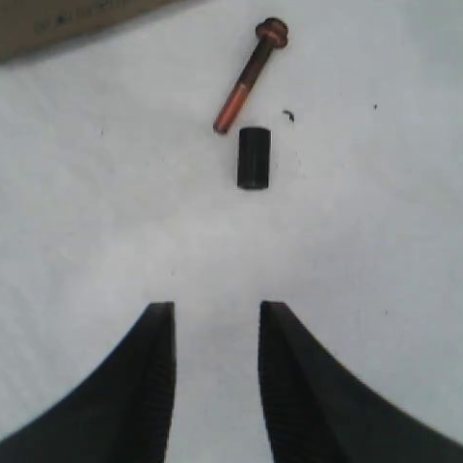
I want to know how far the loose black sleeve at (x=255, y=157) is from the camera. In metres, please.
0.252 metres

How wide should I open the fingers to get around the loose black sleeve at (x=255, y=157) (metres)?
0.017 metres

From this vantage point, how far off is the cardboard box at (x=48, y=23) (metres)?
0.222 metres

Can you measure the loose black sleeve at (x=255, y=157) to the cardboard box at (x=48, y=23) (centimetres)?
11.8 centimetres

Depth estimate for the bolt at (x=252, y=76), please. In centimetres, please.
25.9 centimetres

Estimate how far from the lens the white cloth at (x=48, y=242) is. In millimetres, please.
237 millimetres

